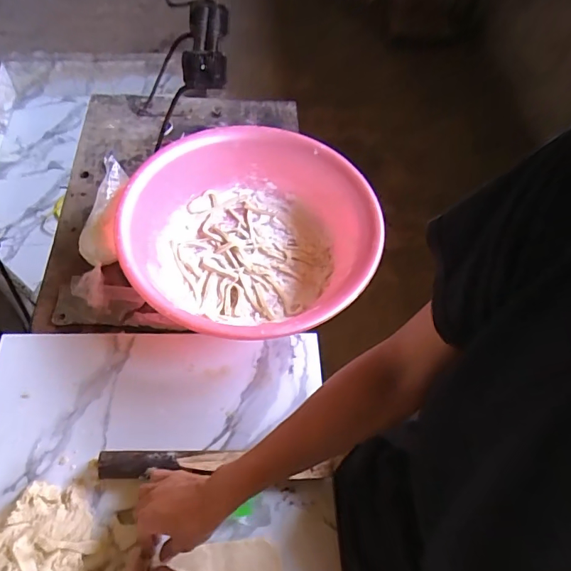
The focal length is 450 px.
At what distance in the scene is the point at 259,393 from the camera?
0.673 meters

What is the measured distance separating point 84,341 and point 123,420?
0.483ft

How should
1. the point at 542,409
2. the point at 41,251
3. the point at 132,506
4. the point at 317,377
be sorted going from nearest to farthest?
the point at 542,409 → the point at 132,506 → the point at 317,377 → the point at 41,251

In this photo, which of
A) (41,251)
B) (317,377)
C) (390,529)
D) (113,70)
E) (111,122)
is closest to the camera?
(390,529)

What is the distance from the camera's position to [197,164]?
828 millimetres

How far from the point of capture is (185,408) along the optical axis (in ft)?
2.119

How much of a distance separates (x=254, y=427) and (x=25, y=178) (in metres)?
1.910

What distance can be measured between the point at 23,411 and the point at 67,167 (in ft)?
5.583

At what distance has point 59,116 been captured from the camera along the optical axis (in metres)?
2.290

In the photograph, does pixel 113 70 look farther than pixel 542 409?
Yes

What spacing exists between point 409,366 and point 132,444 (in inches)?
15.85

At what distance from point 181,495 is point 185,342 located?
254 millimetres

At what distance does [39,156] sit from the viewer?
202.2cm

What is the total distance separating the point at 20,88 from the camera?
7.144 ft

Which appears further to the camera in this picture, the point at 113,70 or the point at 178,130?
the point at 113,70

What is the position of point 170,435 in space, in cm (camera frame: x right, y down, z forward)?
(-16.6, 21.4, 62.6)

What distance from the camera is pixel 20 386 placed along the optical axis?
627 millimetres

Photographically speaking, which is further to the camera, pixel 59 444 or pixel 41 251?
pixel 41 251

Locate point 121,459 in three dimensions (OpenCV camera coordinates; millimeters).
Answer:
(-217, 229, 572)

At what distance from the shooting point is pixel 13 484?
0.566 metres

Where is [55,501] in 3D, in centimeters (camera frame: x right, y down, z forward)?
(-29.7, 27.8, 55.4)

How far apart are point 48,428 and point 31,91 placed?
2.220 metres

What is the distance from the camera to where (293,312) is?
0.748m
